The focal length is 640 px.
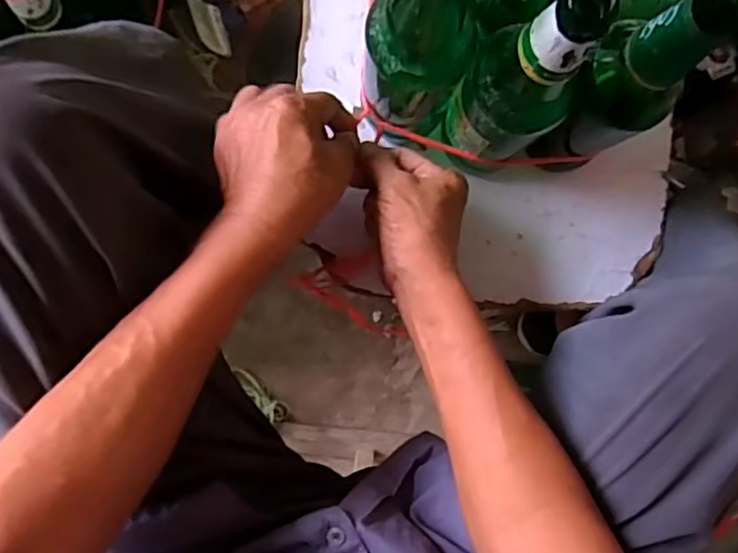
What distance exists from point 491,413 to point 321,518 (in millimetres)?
125

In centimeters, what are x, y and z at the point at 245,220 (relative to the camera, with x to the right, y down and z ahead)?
(-7.3, -3.3, 40.6)

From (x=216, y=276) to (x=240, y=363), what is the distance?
429mm

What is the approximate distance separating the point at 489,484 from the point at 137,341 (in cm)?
21.9

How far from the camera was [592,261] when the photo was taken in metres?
0.54

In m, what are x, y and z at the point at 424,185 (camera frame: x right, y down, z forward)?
(0.041, -0.063, 0.453)

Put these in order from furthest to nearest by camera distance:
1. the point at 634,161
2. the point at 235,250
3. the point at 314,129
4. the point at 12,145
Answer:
the point at 634,161 → the point at 314,129 → the point at 235,250 → the point at 12,145

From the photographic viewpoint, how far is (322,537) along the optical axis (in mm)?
402

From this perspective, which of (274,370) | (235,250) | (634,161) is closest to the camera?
(235,250)

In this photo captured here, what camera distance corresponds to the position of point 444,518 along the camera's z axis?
43.6 centimetres

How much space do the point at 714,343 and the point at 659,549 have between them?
0.13 meters

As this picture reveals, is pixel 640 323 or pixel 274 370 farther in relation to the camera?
pixel 274 370

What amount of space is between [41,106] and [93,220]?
2.45 inches

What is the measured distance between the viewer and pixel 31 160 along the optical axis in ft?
1.17

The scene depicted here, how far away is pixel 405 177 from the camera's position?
0.45 metres

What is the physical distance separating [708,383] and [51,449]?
1.146ft

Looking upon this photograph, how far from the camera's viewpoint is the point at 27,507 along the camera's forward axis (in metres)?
0.31

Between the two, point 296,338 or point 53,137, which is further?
point 296,338

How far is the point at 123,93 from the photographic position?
44.5 cm

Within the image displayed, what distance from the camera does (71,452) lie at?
0.33m

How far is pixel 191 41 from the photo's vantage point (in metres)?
0.79

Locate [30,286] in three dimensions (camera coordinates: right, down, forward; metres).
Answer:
(-0.174, 0.006, 0.365)
